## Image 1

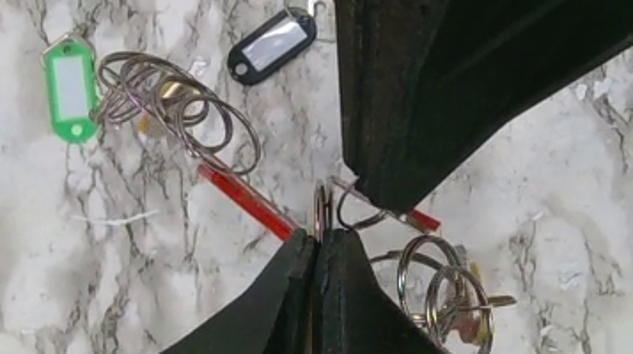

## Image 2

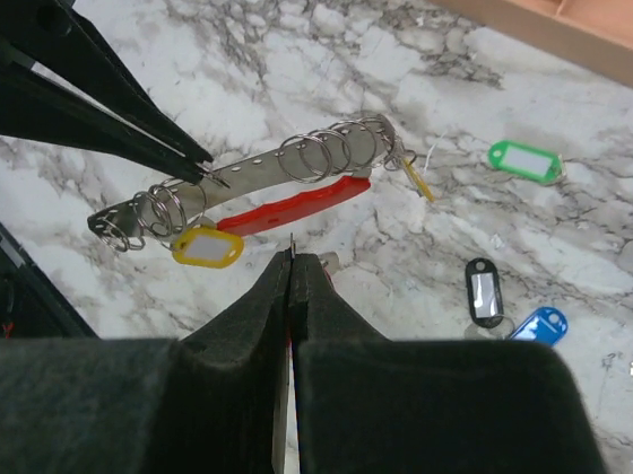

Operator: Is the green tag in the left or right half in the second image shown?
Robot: Right
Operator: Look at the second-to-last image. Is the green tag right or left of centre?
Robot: Left
